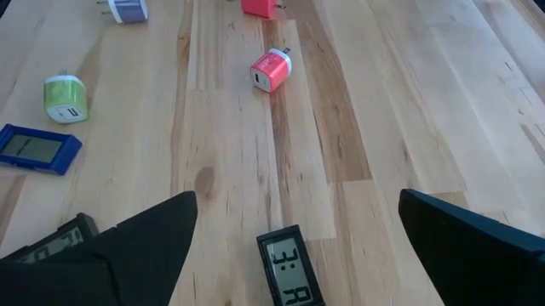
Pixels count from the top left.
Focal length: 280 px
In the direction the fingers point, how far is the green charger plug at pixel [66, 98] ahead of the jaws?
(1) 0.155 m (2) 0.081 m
1
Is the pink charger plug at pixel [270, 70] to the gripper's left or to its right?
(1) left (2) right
1
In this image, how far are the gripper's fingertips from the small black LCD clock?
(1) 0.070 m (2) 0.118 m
2
